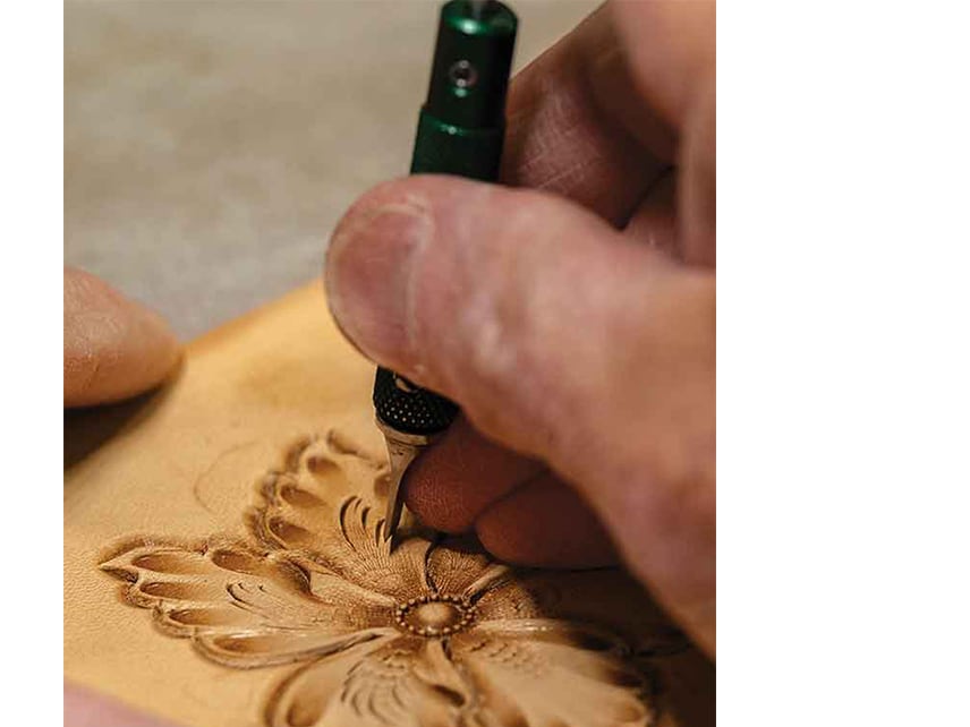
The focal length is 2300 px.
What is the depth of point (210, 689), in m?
0.26
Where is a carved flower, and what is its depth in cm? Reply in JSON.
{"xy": [394, 633], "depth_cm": 27.4}
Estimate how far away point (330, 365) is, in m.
0.33
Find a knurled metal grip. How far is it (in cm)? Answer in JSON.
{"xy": [409, 405], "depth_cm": 27.7}
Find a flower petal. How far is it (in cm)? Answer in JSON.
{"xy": [245, 601], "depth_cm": 27.8}
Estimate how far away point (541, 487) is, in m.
0.28
